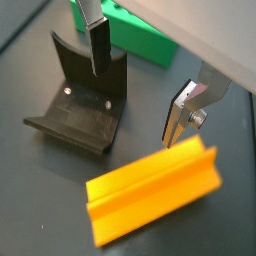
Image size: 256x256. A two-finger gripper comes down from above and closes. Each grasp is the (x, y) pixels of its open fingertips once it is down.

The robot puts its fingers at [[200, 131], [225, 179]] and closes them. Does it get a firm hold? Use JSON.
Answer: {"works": false, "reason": "off_balance"}

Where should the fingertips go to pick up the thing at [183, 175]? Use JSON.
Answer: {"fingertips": [[150, 165], [162, 202]]}

